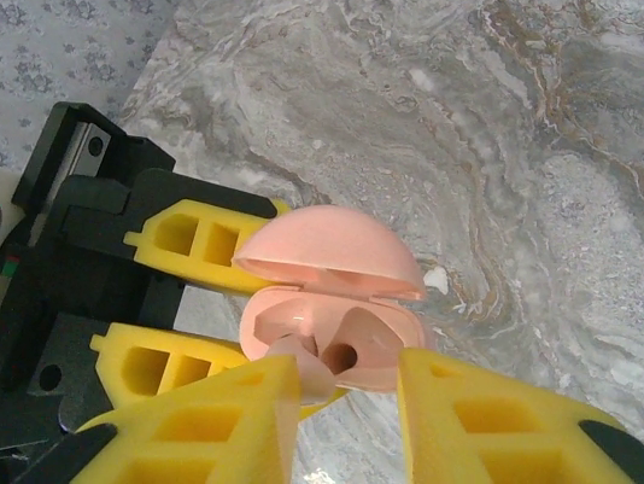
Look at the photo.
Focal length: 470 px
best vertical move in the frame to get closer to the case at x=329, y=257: up
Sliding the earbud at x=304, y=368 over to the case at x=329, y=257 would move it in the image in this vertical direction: up.
